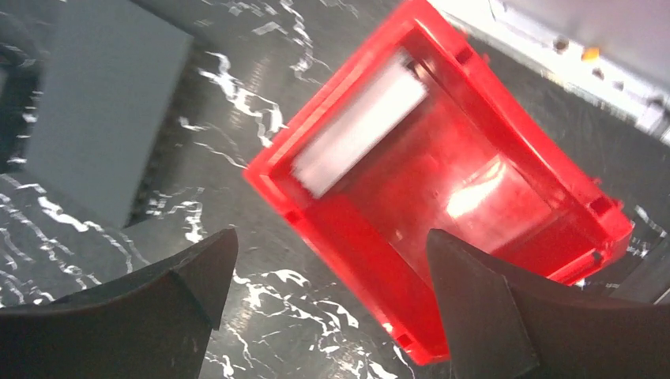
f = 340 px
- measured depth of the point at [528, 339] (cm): 7
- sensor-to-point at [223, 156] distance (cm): 26
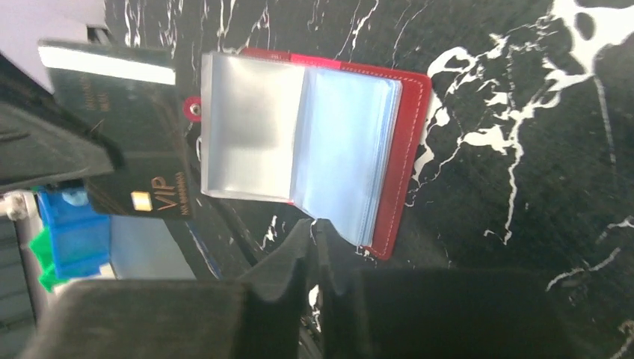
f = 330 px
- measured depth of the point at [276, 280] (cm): 8
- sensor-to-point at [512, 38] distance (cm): 13
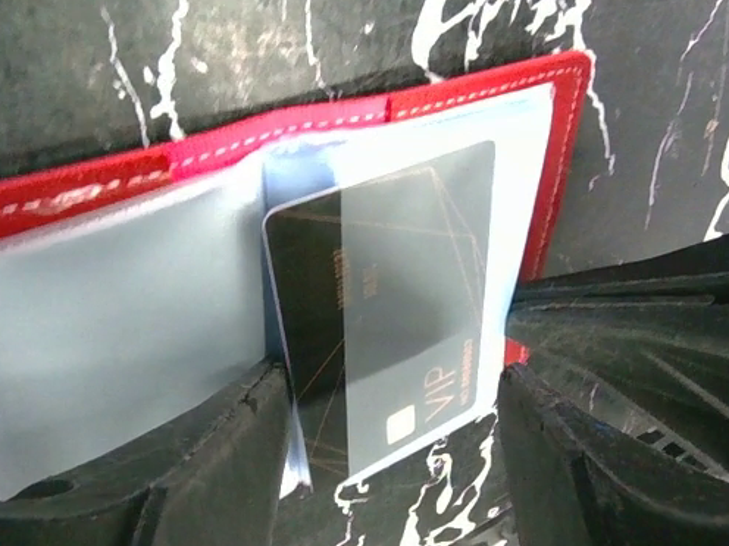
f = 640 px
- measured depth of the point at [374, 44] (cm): 12
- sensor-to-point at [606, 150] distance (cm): 18
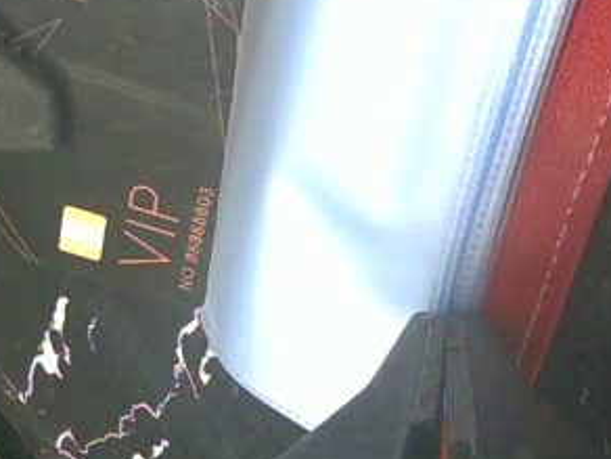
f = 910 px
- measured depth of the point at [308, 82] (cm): 15
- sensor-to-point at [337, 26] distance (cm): 15
